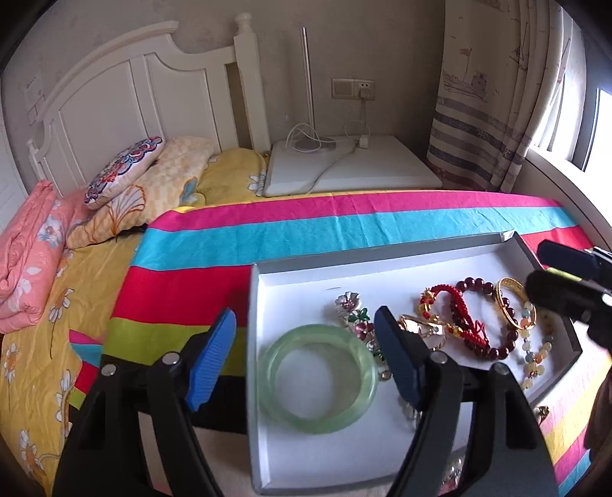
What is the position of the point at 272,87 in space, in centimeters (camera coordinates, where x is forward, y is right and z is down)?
(73.2, -12.2, -62.4)

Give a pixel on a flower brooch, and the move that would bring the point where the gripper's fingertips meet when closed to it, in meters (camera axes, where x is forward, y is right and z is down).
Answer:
(350, 308), offset (0.042, 0.035, 0.008)

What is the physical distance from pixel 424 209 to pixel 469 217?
0.071 meters

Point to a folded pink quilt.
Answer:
(27,259)

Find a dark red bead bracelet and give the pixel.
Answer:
[496,352]

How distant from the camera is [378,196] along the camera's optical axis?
0.298 metres

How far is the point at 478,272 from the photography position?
197mm

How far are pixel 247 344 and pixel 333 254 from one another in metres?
0.098

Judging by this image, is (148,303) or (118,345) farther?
(148,303)

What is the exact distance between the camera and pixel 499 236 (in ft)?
0.642

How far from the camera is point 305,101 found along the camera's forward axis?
0.782 meters

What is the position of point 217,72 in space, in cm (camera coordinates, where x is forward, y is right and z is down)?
(63.0, -31.9, -65.2)

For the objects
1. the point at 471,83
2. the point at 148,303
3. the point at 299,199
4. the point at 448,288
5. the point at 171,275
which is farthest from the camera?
the point at 471,83

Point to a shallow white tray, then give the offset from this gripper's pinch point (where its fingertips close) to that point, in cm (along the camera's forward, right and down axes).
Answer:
(268, 440), offset (-1.4, -2.4, 8.9)

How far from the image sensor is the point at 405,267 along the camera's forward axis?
0.679ft

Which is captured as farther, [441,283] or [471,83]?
[471,83]

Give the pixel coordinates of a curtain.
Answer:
(497, 114)

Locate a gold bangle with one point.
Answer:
(513,306)

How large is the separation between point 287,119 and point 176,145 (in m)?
0.442

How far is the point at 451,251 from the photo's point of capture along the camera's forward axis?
0.663 feet

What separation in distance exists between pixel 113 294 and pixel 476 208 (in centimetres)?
73.4

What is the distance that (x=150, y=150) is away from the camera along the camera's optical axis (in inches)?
24.17

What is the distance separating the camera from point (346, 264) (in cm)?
19.9
